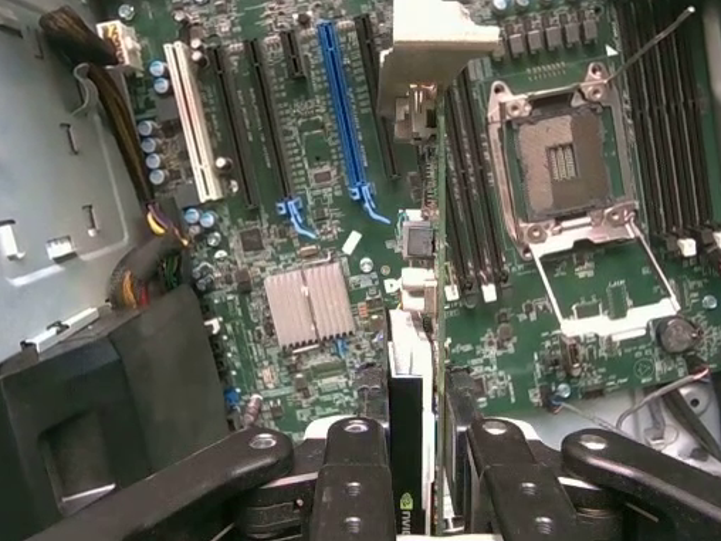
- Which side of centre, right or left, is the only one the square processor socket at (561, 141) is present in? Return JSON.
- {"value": "right"}
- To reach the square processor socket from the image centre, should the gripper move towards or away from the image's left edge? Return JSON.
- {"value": "away from"}
